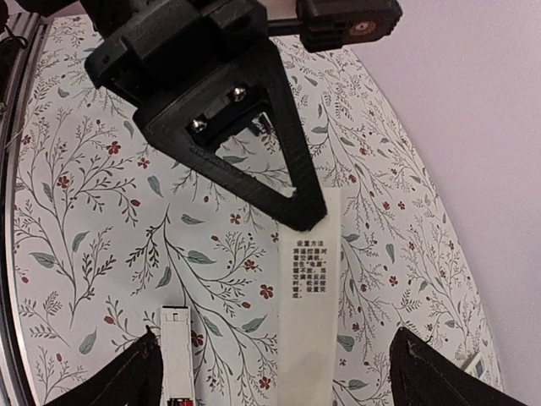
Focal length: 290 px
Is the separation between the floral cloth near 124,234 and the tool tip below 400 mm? yes
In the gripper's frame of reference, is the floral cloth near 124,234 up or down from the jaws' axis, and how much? down: 66 mm
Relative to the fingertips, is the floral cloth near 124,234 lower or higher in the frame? higher
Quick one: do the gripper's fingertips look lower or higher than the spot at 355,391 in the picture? higher
